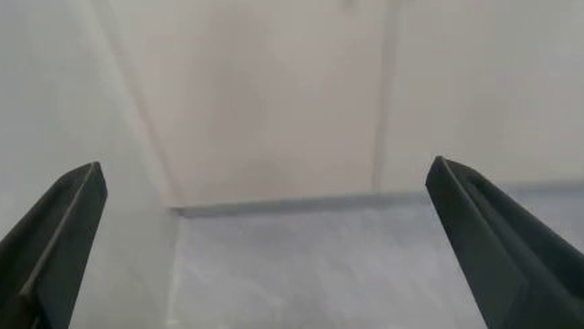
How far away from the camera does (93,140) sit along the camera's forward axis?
1.991 feet

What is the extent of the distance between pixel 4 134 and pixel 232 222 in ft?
1.999

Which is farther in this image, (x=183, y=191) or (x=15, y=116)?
(x=183, y=191)

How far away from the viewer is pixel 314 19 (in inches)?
24.01

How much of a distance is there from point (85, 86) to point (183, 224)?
461mm

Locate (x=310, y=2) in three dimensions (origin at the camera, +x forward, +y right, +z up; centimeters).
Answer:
(59.2, 2.1, 21.3)

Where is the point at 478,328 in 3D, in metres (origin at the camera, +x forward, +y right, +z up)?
(0.805, 0.336, -0.300)

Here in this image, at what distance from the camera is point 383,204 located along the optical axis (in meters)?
0.986

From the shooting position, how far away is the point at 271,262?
918 millimetres

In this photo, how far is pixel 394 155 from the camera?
809mm

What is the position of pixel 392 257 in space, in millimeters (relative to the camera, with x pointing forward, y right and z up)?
(916, 204, -196)

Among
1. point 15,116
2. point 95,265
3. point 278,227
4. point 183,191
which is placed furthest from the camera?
point 278,227

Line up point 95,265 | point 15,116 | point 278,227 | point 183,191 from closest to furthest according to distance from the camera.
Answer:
point 15,116 → point 95,265 → point 183,191 → point 278,227

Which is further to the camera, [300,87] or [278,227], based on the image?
[278,227]

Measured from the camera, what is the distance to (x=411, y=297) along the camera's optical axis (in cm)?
85.3

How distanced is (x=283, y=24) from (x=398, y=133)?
28.5cm

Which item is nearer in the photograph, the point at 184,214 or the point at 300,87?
the point at 300,87

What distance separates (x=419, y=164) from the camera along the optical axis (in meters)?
0.830

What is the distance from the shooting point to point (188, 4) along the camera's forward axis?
58.1cm

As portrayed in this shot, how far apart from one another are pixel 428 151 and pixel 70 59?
60.7 cm

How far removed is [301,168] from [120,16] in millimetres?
407

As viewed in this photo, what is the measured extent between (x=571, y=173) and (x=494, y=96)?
0.279m

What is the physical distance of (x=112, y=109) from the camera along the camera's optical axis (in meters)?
0.674
